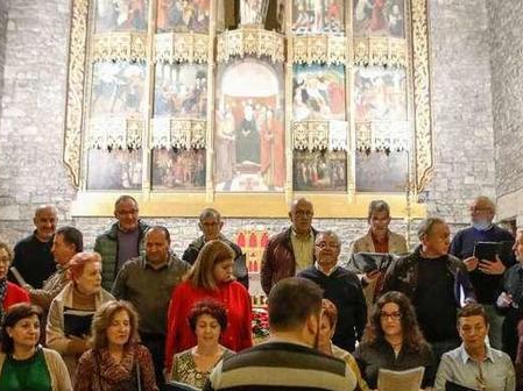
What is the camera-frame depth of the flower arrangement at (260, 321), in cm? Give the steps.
Opposite edges: (257, 307), (258, 340)
True size across the view ≈ 34.3 cm
Apparent size = √((258 - 257)² + (340 - 307)²) = 33 px
Focal length ≈ 710 px
Depth = focal length · true size / apparent size = 710 · 34.3 / 33 = 738.0 cm
